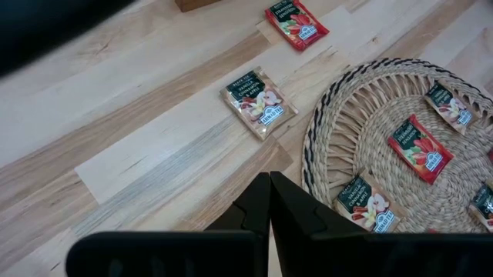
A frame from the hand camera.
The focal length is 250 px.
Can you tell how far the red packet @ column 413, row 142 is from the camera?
30.7 centimetres
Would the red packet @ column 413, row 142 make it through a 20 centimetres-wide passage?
yes
